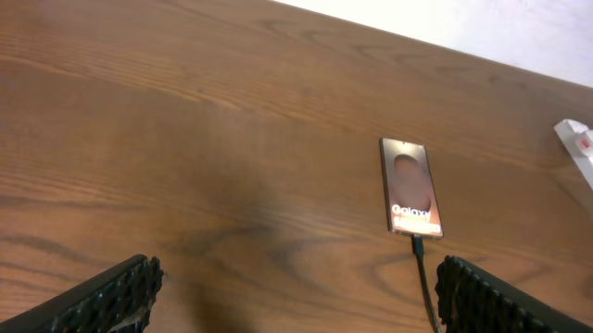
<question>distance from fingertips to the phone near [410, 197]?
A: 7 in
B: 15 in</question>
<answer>B</answer>
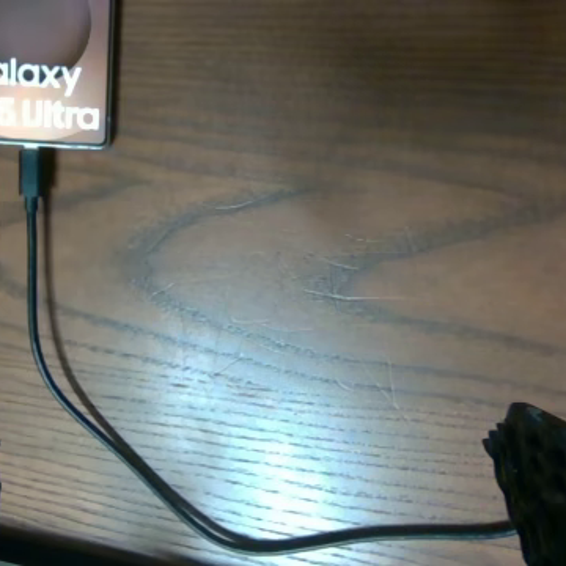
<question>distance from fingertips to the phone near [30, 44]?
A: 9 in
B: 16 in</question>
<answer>A</answer>
